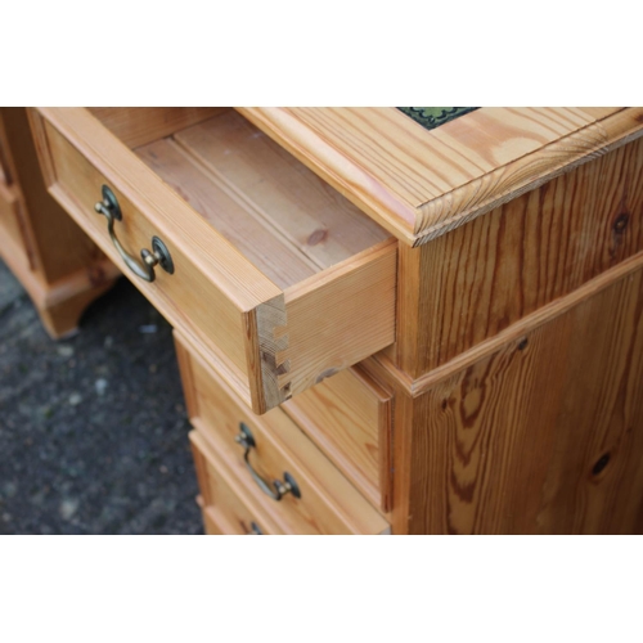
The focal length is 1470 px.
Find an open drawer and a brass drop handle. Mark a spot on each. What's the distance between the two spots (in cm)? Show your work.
Open drawer: at (226, 239), depth ≈ 127.4 cm
Brass drop handle: at (145, 255), depth ≈ 132.2 cm
Gap in the image plane ≈ 7.7 cm
Depth gap = 132.2 − 127.4 = 4.8 cm
Total distance = √(gap in the image plane² + depth gap²) = √(7.7² + 4.8²) = 9.1 cm
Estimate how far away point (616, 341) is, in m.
1.491
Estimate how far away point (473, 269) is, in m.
1.274
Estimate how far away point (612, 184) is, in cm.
131.5
